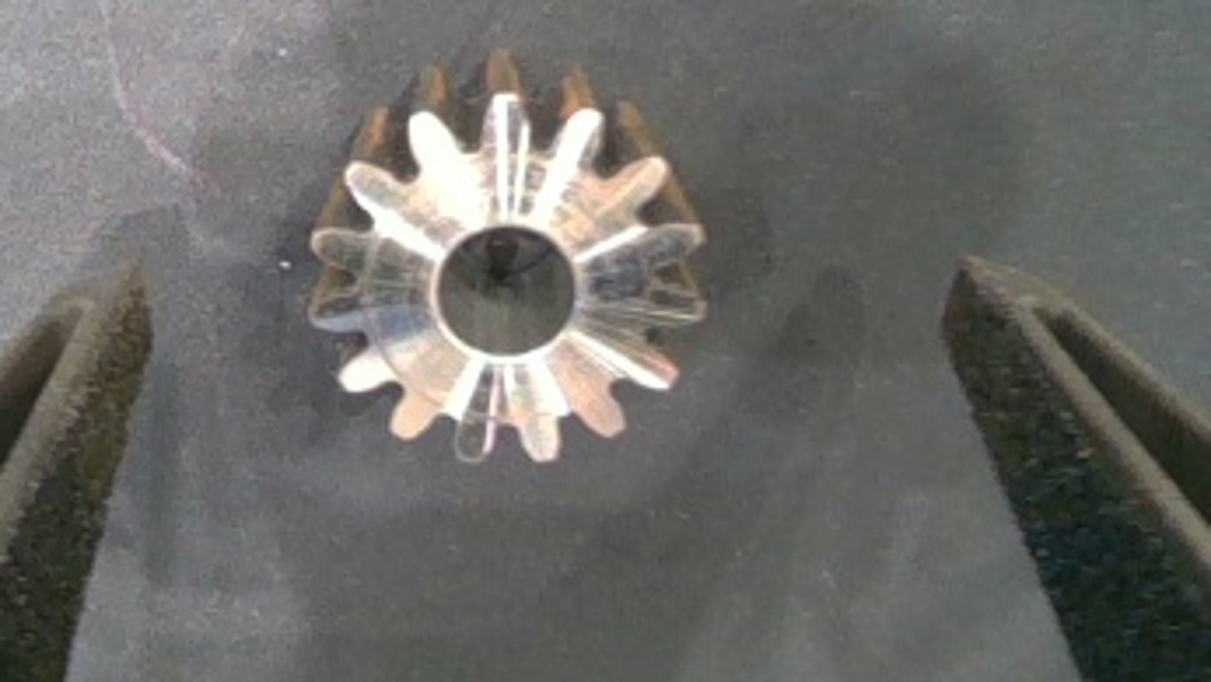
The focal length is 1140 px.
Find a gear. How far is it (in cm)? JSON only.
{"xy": [509, 281], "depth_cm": 13.0}
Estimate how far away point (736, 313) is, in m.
0.15
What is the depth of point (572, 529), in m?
0.16
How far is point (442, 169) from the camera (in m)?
0.12
